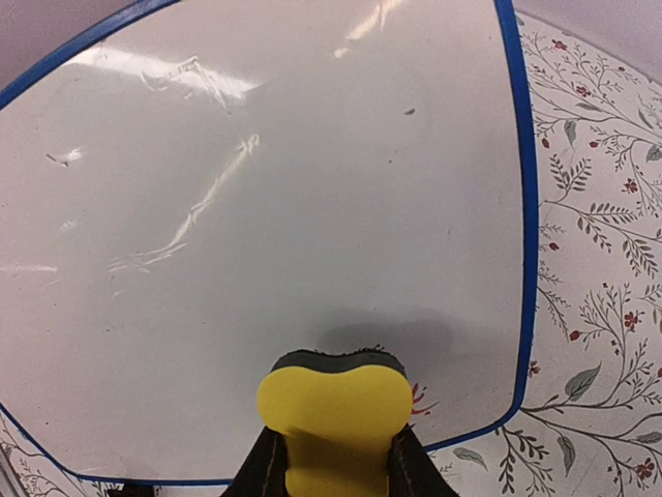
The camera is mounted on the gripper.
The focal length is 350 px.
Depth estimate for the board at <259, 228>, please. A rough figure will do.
It's roughly 10 centimetres from the lens.

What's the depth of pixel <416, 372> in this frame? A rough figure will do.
The camera is 13 centimetres from pixel <416, 372>.

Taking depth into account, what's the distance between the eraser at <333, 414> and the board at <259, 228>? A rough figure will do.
They're about 6 centimetres apart.

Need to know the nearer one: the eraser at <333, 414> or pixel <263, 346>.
The eraser at <333, 414>.

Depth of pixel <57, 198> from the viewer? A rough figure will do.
Depth: 9 centimetres.

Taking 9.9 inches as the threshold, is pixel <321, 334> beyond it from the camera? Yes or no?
no

